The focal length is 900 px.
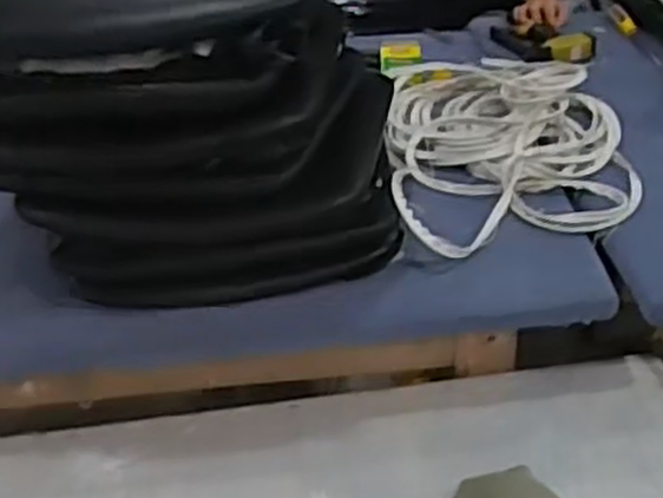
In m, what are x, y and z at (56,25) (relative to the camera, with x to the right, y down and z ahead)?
(-0.288, -0.233, 1.010)

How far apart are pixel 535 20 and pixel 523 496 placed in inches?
40.95

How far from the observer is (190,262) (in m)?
1.091

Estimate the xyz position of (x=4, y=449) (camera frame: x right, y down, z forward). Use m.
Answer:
(-0.405, 0.250, 1.146)

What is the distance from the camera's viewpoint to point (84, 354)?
3.963ft

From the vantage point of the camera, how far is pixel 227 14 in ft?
3.169

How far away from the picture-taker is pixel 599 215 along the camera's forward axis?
1.239 meters

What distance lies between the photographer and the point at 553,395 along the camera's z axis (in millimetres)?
1088

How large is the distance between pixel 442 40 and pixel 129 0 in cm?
77.6

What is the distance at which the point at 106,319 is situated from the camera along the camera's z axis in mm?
1223

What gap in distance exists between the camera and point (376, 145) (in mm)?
1157

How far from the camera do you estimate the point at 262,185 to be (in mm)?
1044

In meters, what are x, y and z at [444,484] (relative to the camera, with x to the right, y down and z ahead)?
(0.131, 0.274, 1.029)

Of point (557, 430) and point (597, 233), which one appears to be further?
point (597, 233)

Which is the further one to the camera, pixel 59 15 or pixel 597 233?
pixel 597 233

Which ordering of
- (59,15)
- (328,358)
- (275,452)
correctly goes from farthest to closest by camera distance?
(328,358)
(275,452)
(59,15)

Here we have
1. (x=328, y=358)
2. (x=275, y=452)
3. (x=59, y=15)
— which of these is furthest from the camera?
(x=328, y=358)

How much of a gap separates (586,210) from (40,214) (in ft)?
2.352

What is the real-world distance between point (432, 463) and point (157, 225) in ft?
1.400

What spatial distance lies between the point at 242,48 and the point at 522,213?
0.474m

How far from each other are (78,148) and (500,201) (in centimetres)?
56.0

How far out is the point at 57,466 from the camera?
1.114 metres
